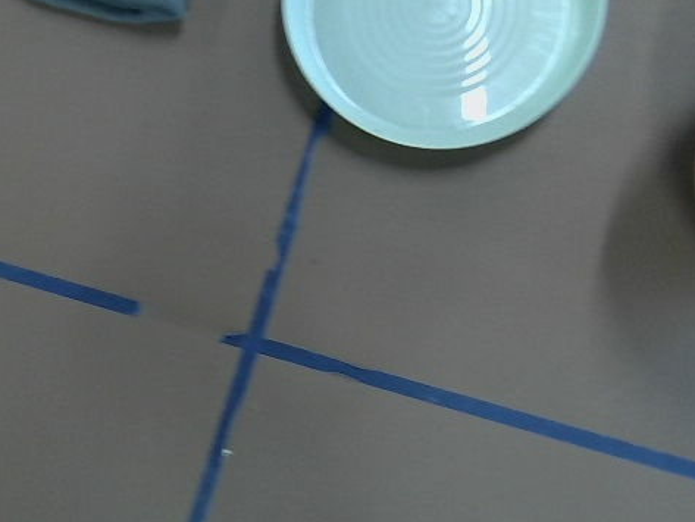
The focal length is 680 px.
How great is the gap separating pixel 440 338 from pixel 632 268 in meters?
0.119

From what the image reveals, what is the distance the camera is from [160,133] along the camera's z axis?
1.353ft

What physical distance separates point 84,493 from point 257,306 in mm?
152

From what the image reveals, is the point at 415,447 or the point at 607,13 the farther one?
the point at 607,13

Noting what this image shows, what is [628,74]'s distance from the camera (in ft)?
1.374

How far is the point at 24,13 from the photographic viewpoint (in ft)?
1.372

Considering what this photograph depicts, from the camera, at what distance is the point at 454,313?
1.326ft

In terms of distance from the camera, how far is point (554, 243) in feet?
1.341

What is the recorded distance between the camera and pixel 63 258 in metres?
0.405

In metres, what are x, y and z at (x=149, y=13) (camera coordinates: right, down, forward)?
(-0.121, -0.150, 0.412)

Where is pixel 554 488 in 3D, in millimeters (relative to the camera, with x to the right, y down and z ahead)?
(120, 132, 396)

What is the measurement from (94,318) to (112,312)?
0.45 inches

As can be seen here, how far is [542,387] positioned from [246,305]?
0.181 m

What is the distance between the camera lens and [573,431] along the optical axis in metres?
0.399

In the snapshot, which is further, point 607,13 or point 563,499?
point 607,13

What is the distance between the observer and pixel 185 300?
404 mm

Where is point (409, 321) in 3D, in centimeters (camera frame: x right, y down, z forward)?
(3.6, 3.6, 40.4)

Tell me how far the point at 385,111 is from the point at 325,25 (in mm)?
64

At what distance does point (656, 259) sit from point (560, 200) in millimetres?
64

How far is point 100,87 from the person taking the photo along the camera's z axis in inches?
16.32
